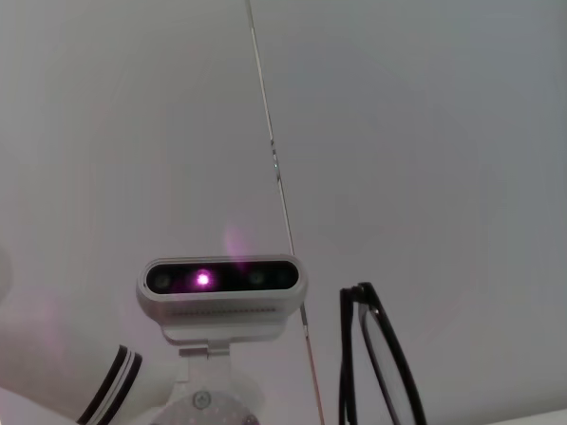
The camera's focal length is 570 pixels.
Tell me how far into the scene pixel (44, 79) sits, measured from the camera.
Approximately 69.0 cm.
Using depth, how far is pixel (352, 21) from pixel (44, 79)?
About 37.3 cm apart.
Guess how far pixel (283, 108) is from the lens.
About 70.1 cm from the camera.
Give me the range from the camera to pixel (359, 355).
Maybe 73.0 cm.
